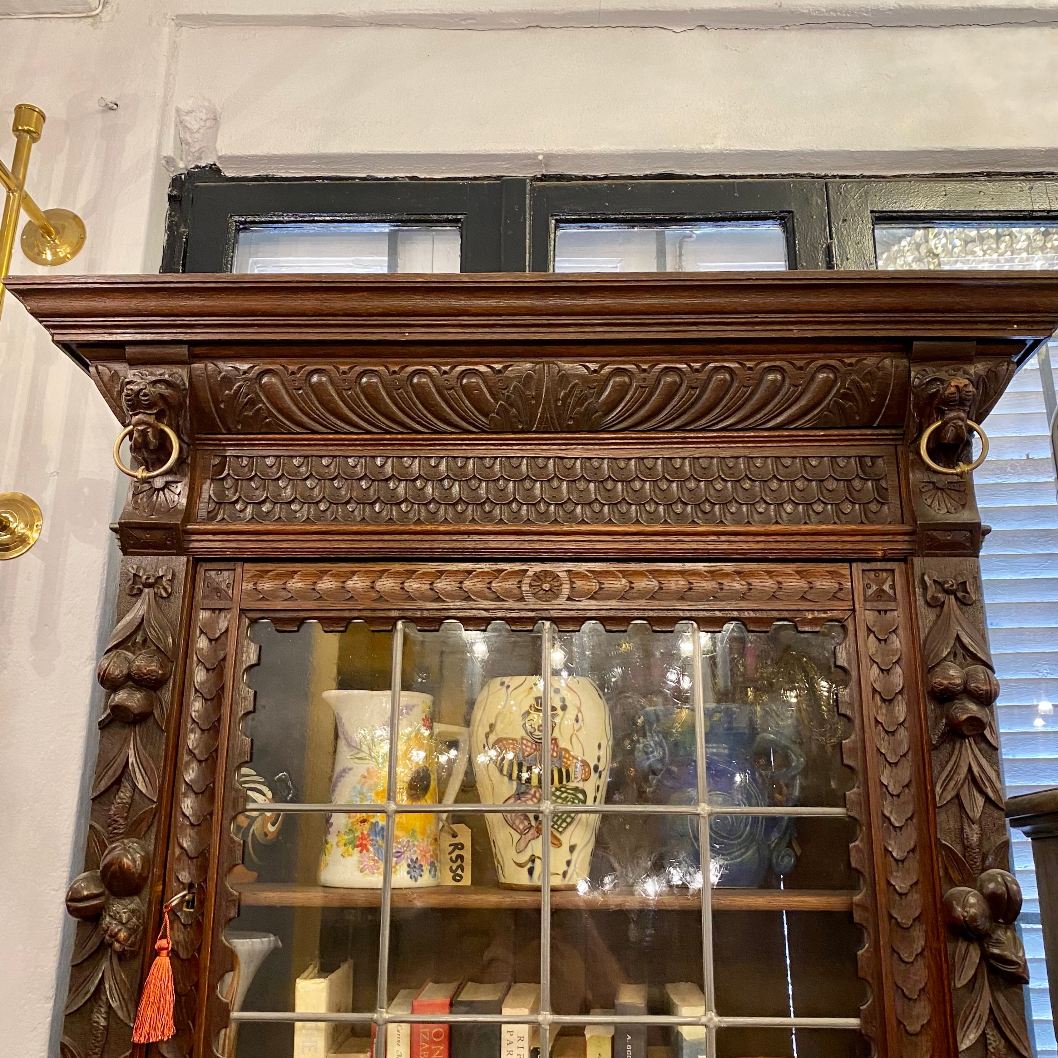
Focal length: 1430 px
- Give the true size of the carved frieze @ (x=551, y=398) along its longest axis.
- around 0.8 metres
- Does a 0.043 metres opening suffice to grasp the brass wall plate @ (x=57, y=243) across its width? Write 1 for yes and 0 for no.
- 0
- What is the longest dimension of the painted ceramic vase @ (x=523, y=774)?
- around 0.2 metres
- check: width of the painted ceramic vase @ (x=523, y=774) < 0.081 metres? Write 1 for yes and 0 for no.
- 0
- Give me the longest visible dimension of the floral painted pitcher @ (x=370, y=786).
- around 0.2 metres
- Distance of the painted ceramic vase @ (x=523, y=774) from the lens?
- around 1.6 metres
